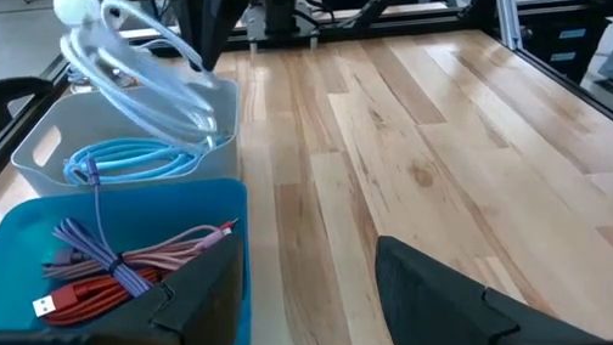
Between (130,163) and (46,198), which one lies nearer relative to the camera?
(46,198)

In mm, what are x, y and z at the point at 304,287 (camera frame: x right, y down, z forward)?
(-2, 94, 318)

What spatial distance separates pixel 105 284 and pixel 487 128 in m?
0.46

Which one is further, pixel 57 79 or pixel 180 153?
pixel 57 79

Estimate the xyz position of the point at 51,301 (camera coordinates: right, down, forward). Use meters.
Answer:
(-0.191, 0.097, 0.276)

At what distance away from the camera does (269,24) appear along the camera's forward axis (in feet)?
2.42

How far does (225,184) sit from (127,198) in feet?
0.27

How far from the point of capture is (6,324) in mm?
259

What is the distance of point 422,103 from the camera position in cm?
56.1

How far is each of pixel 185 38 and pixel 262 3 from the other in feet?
1.49

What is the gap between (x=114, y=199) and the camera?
1.029ft

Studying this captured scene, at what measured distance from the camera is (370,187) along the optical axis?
1.368 ft

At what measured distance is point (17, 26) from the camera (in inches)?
165.22

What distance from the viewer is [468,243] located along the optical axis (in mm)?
354

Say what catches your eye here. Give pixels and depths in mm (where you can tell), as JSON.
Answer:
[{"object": "white bin", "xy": [69, 141], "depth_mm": 421}, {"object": "red cable", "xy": [86, 300]}, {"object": "light blue cable", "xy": [130, 162]}]

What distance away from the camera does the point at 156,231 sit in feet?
1.09

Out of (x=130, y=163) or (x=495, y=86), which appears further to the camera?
(x=495, y=86)

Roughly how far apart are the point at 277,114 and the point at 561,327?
50.4 cm
